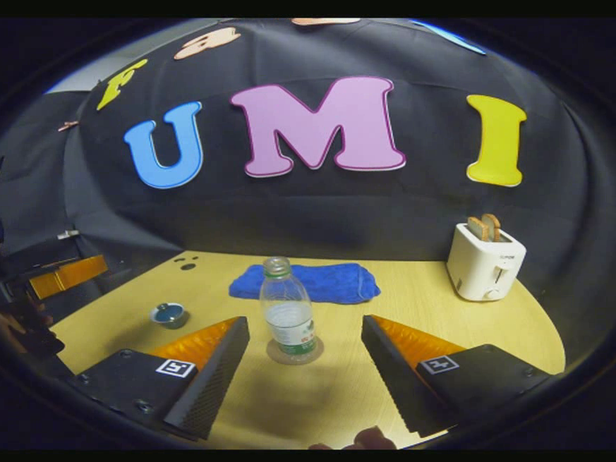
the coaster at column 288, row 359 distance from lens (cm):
30
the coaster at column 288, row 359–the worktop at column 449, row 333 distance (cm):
29
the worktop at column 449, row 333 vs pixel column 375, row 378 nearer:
pixel column 375, row 378
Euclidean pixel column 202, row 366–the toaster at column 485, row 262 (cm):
47
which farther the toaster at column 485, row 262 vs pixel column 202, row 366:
toaster at column 485, row 262
